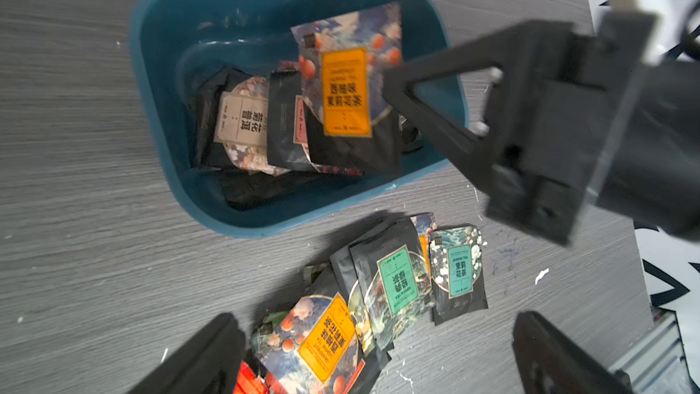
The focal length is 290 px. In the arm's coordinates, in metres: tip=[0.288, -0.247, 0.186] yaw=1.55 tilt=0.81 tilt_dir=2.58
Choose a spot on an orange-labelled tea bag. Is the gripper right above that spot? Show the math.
Orange-labelled tea bag: pixel (344, 90)
Spot straight below the gripper: (272, 271)
Offset right in the image ≈ 0.018 m
Offset up in the image ≈ 0.111 m
Image right, in the arm's axes = (cos(yaw), sin(yaw)) = (cos(1.55), sin(1.55)) = (0.021, 1.000)
Image up, in the arm's axes = (-sin(yaw), cos(yaw)) = (-1.000, 0.021)
Move = offset right × image right + offset up × image up = 0.018 × (0.021, 1.000) + 0.111 × (-1.000, 0.021) = (-0.111, 0.020) m
New position = tip + move = (0.288, -0.247) + (-0.111, 0.020) = (0.177, -0.227) m
Length of the move = √((-0.111)² + 0.020²) = 0.113 m
Lined up (within 0.02 m)? 0.113 ≥ 0.02, so no
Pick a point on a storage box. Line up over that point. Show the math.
Storage box: pixel (146, 63)
Spot straight below the gripper: (272, 271)
Offset right in the image ≈ -0.089 m
Offset up in the image ≈ 0.119 m
Image right, in the arm's axes = (cos(yaw), sin(yaw)) = (cos(1.55), sin(1.55)) = (0.021, 1.000)
Image up, in the arm's axes = (-sin(yaw), cos(yaw)) = (-1.000, 0.021)
Move = offset right × image right + offset up × image up = -0.089 × (0.021, 1.000) + 0.119 × (-1.000, 0.021) = (-0.121, -0.087) m
New position = tip + move = (0.288, -0.247) + (-0.121, -0.087) = (0.167, -0.334) m
Length of the move = √((-0.121)² + (-0.087)²) = 0.149 m
Lined up already (within 0.02 m)? 0.149 ≥ 0.02, so no
